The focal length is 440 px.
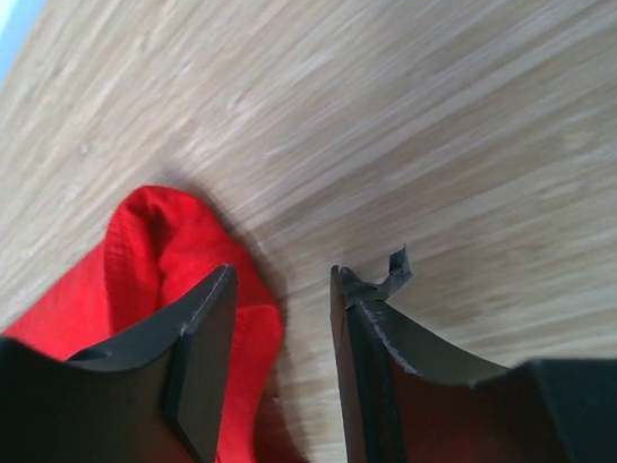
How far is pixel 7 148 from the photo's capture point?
0.836 ft

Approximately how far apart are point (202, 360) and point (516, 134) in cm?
9.4

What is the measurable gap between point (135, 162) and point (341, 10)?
0.115m

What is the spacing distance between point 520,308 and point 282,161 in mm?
87

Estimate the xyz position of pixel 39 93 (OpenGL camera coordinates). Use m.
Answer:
(-0.141, 0.072, -0.223)

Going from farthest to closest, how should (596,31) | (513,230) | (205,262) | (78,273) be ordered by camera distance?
(78,273) → (205,262) → (513,230) → (596,31)

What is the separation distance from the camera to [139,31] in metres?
0.175

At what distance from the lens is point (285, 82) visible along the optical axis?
146 millimetres

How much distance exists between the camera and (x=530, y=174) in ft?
0.378

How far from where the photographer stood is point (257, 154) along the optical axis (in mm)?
159

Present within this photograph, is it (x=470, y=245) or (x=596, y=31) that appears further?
(x=470, y=245)

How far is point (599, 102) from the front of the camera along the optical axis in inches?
4.10

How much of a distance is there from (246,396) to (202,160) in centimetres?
9.1

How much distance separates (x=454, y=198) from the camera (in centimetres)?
12.7

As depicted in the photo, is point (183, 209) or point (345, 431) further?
point (183, 209)

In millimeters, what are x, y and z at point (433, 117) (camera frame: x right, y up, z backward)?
(35, 32, -124)

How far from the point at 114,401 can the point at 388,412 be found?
43 mm

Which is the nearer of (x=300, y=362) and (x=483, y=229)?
(x=483, y=229)

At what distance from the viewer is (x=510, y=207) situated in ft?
0.393

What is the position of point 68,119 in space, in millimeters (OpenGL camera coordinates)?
(-120, 56, -215)

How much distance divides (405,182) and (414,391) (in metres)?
0.084

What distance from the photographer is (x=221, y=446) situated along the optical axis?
15.8 centimetres

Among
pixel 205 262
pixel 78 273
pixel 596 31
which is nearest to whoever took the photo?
pixel 596 31
